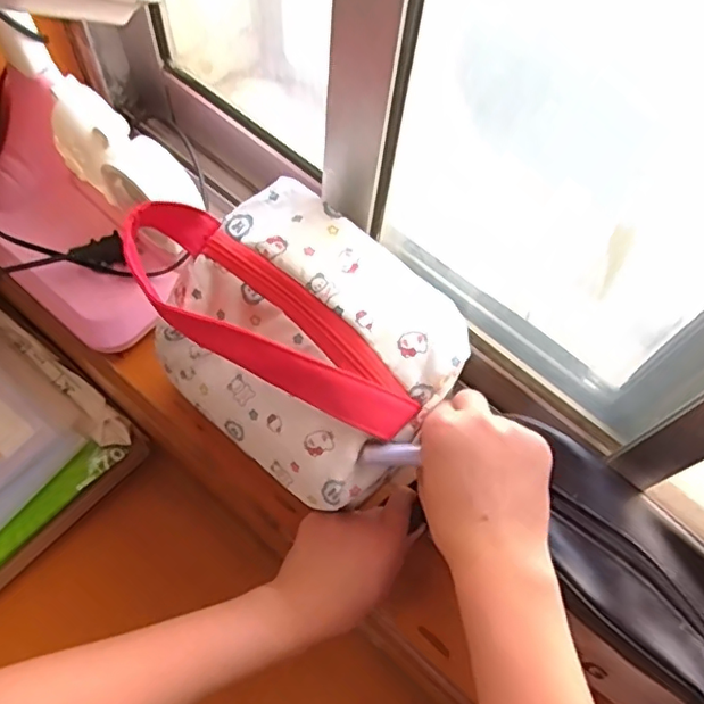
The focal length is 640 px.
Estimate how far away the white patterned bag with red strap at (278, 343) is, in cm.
44.5
